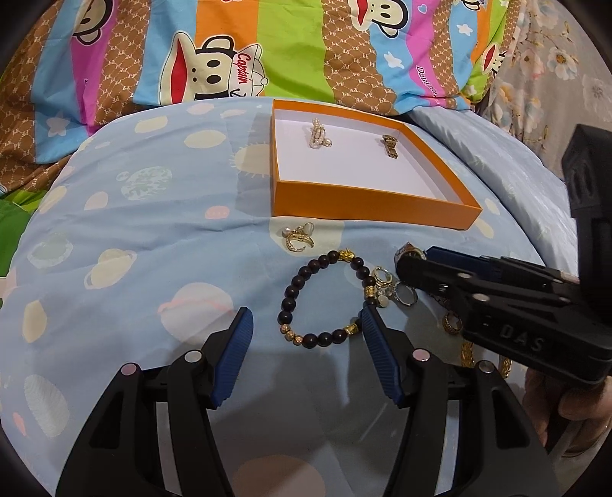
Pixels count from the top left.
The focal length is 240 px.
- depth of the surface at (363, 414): 0.099 metres
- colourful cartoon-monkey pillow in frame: yes
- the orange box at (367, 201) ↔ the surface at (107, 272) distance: 0.194 metres
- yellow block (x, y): not found
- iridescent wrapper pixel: not in this picture
